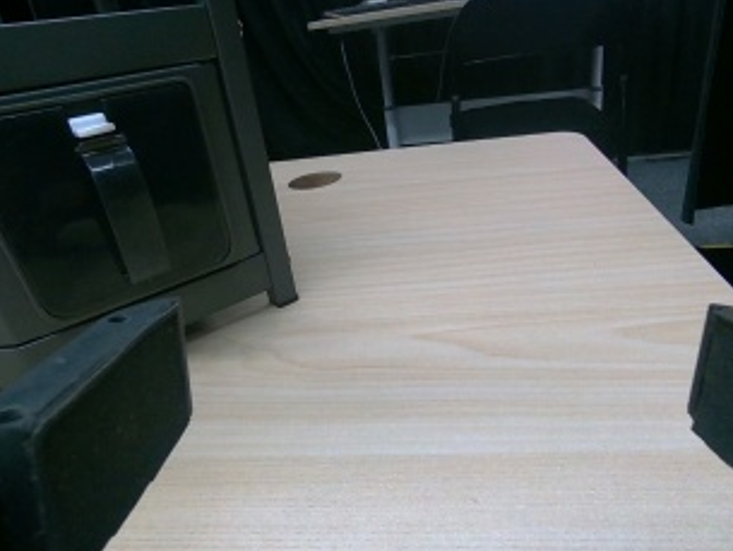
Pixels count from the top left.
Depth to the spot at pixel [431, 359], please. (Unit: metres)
approx. 0.314 metres

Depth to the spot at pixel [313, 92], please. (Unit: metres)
approx. 2.282 metres

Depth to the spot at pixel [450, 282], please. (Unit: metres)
approx. 0.399 metres

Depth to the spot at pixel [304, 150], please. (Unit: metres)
approx. 2.413 metres

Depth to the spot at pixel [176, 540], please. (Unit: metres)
approx. 0.226 metres

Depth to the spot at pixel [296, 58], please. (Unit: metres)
approx. 2.226 metres

